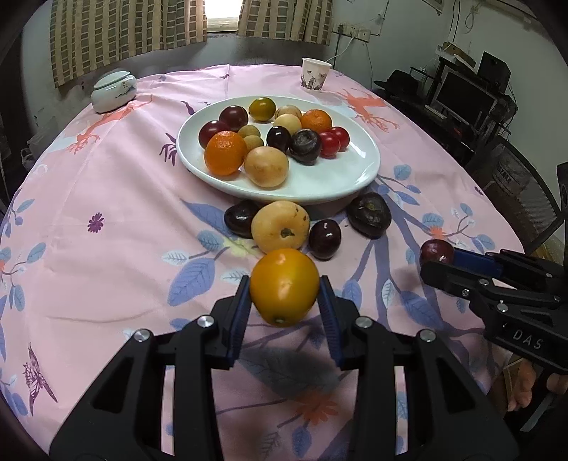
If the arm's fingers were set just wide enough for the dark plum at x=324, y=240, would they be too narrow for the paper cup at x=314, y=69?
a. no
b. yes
b

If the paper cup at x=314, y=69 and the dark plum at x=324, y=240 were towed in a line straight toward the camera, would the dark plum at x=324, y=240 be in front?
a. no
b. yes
b

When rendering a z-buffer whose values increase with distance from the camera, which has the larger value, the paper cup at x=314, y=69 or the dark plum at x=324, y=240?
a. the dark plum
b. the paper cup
b

